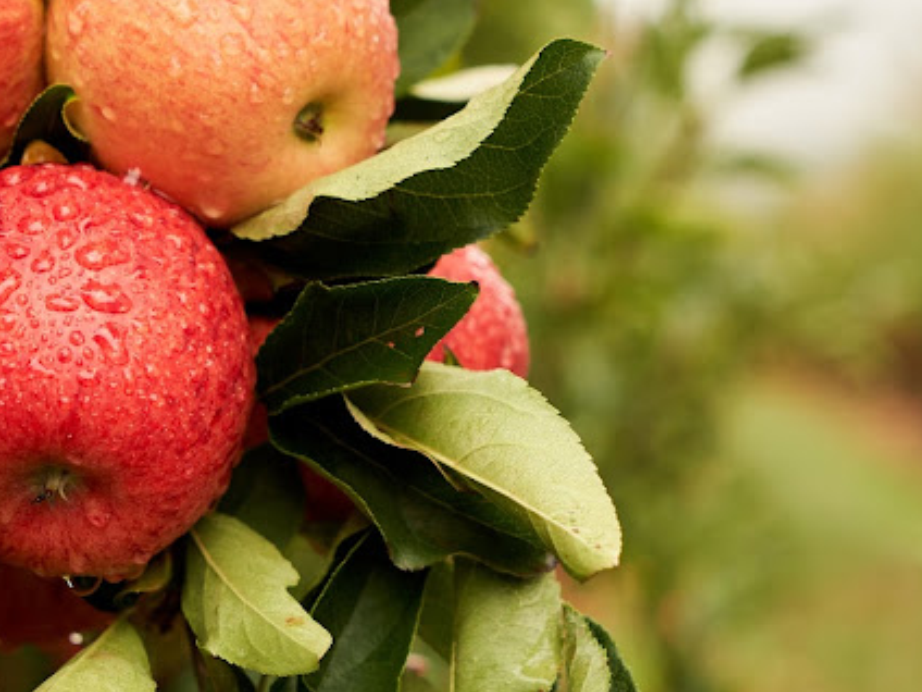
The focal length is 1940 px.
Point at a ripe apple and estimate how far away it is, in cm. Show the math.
Pixel: (61, 368)
Endpoints: (22, 168), (105, 577)
Size in pixels = sqrt((105 - 22)^2 + (577 - 168)^2) = 417 px
Real size: about 7.9 cm
Depth = focal length * real size / size in pixels = 1940 * 7.9 / 417 = 36.8 cm
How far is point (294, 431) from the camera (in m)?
0.398
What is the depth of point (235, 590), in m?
0.377
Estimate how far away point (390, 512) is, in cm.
39.0
